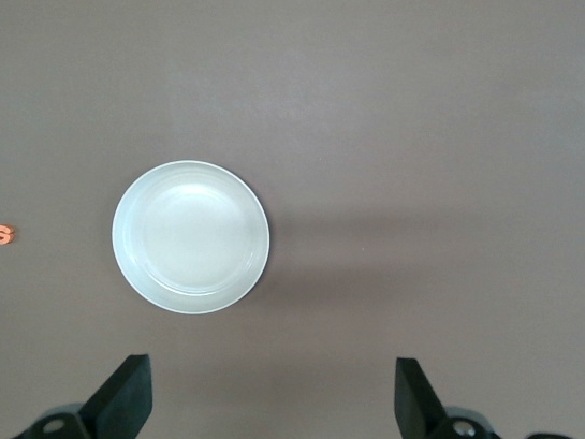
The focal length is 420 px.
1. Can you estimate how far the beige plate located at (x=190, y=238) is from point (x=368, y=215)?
They're about 23.5 centimeters apart.
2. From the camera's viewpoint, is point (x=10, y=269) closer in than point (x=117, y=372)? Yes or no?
No
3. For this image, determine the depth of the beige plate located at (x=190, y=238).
Maybe 54.8 centimeters.
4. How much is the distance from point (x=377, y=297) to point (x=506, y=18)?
Estimated: 39.2 centimeters.
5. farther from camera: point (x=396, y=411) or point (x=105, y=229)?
Point (x=105, y=229) lies farther out.
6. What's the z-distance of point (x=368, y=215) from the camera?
Around 54.4 centimeters.
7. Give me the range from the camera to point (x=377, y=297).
I'd estimate 56.0 centimeters.
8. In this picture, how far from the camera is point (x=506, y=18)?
Close to 50.4 centimeters.
